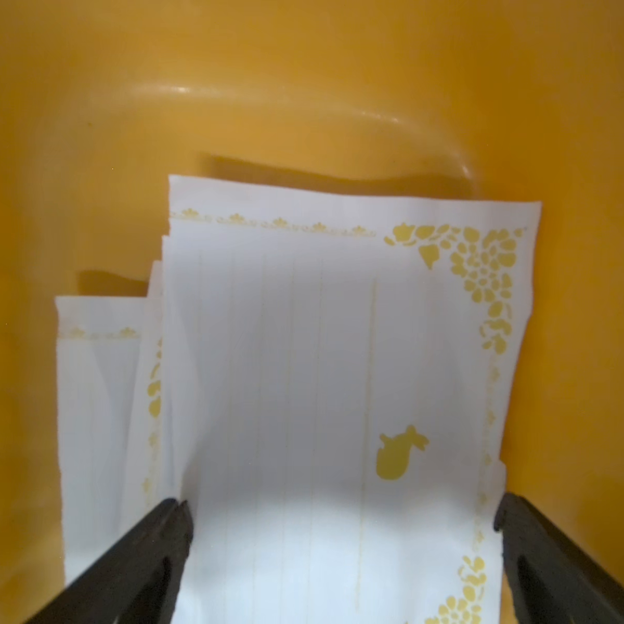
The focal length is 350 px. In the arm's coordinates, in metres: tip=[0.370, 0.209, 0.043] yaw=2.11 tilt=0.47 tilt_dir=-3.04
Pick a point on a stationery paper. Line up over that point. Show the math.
Stationery paper: pixel (348, 310)
Spot straight below the gripper: (346, 510)
Error right in the picture ≈ 0.001 m
Error up in the picture ≈ 0.052 m
Picture right, in the arm's axes = (cos(yaw), sin(yaw)) = (cos(2.11), sin(2.11)) = (-0.513, 0.858)
Picture up, in the arm's axes = (-sin(yaw), cos(yaw)) = (-0.858, -0.513)
Move = error right × picture right + error up × picture up = 0.001 × (-0.513, 0.858) + 0.052 × (-0.858, -0.513) = (-0.045, -0.026) m
Goal = tip + move = (0.370, 0.209) + (-0.045, -0.026) = (0.325, 0.183) m
Distance to move = √((-0.045)² + (-0.026)²) = 0.052 m
Already lined up (within 0.02 m)? 0.052 ≥ 0.02, so no
